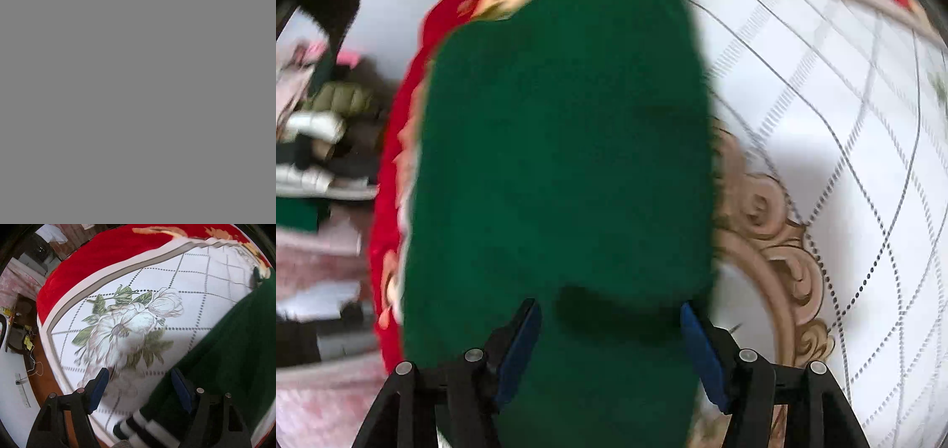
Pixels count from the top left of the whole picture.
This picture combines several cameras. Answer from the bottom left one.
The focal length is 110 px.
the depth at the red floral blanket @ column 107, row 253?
It's 15.9cm away.
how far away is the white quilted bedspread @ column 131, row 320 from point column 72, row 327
Approximately 9.1cm.
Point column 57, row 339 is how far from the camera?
The depth is 13.9cm.
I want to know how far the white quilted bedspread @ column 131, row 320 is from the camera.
Estimated at 12.8cm.
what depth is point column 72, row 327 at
Roughly 13.5cm from the viewpoint.
